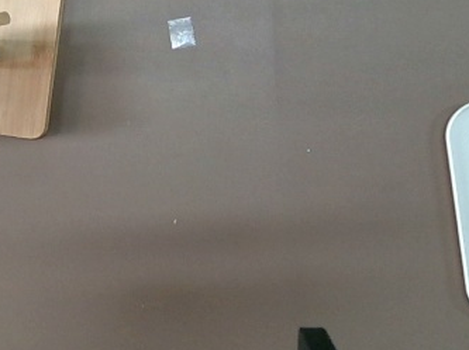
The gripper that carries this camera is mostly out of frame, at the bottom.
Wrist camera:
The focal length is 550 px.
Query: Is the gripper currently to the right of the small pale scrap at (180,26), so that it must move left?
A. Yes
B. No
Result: B
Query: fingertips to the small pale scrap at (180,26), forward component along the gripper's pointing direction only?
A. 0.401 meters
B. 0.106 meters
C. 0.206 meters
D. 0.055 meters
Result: A
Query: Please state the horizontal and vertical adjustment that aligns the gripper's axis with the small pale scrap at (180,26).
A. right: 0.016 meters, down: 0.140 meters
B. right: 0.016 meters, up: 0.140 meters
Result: B
